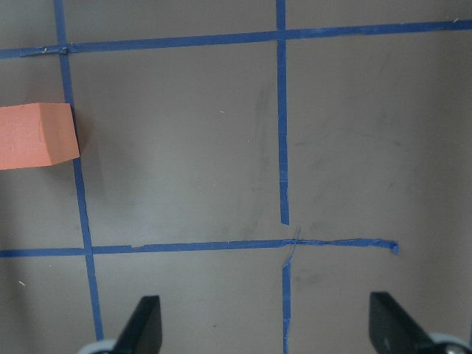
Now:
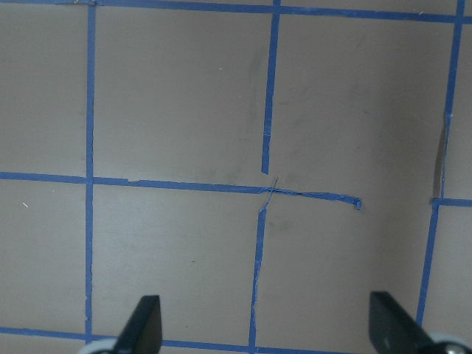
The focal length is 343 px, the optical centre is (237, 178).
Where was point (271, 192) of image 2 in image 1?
[294, 244]
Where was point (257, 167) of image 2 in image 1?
[276, 218]
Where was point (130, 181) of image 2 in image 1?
[133, 247]
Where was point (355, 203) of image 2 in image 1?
[392, 248]
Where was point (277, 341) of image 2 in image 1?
out of view
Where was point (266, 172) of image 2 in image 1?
[287, 223]
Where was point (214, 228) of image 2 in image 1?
[233, 288]
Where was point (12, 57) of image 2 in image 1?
out of view
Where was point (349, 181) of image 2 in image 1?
[383, 224]
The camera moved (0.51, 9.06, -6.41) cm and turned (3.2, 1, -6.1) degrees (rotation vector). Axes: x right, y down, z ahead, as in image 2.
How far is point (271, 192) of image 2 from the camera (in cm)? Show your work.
Same point in image 1: (294, 244)
Lens distortion: small
Without the rotation = (294, 244) rotated by (-3.2, -1, 6.1) degrees = (280, 269)
Shift in y = 269 - 192 = 77 px
Pixels from centre = 269 - 178 = 91 px
Depth = (focal length · move down - pixels from centre · move ahead) / shift = (343 · 9.06 - 91 · (-6.41)) / 77 = (3107.58 - (-583.31)) / 77 = 3690.89 / 77 = 47.9 cm
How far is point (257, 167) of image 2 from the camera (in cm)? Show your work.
Same point in image 1: (276, 218)
Lens distortion: small
Without the rotation = (276, 218) rotated by (-3.2, -1, 6.1) degrees = (265, 241)
Shift in y = 241 - 167 = 74 px
Pixels from centre = 241 - 178 = 63 px
Depth = (focal length · move down - pixels from centre · move ahead) / shift = (343 · 9.06 - 63 · (-6.41)) / 74 = (3107.58 - (-403.83)) / 74 = 3511.41 / 74 = 47.5 cm
